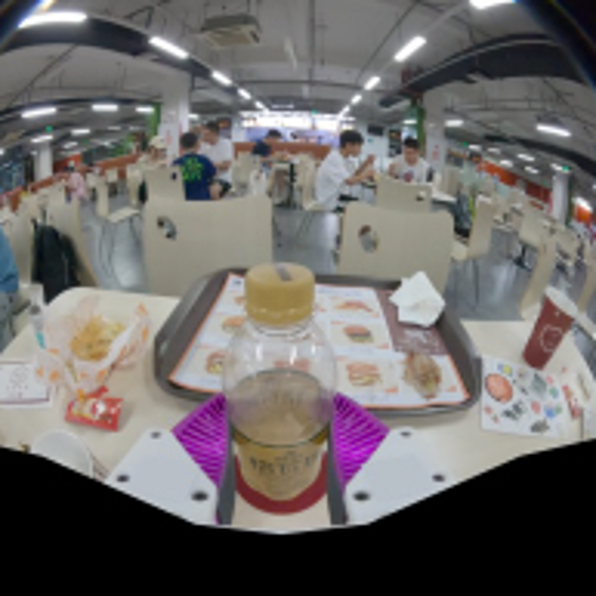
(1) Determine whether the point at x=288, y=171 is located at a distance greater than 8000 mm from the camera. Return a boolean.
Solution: False
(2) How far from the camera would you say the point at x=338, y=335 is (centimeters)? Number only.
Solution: 36.7
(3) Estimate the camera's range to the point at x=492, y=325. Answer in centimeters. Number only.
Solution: 41.2
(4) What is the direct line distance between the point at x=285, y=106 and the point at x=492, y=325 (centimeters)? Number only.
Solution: 728.6
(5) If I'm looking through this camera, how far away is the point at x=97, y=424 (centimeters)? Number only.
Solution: 20.1
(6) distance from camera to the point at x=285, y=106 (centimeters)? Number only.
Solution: 568.4
